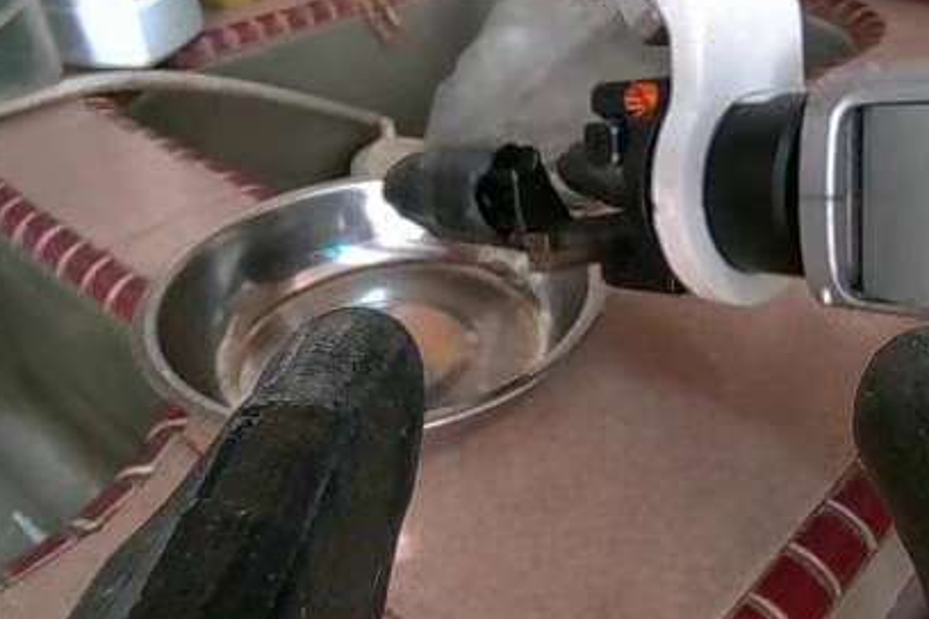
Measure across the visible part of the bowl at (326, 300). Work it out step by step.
True span ≈ 14.1 cm
Opposite edges: (150, 291), (598, 315)
Span in the image = √((598 - 150)² + (315 - 291)²) = 449 px
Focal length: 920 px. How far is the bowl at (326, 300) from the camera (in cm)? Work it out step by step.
Distance from the camera = focal length × true span / span in the image = 920 × 14.1 / 449 = 28.9 cm
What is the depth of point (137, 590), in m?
0.060
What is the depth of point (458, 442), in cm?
26.9
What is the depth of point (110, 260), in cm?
36.4
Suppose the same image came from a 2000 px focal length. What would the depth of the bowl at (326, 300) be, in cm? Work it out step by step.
Distance from the camera = focal length × true span / span in the image = 2000 × 14.1 / 449 = 62.8 cm
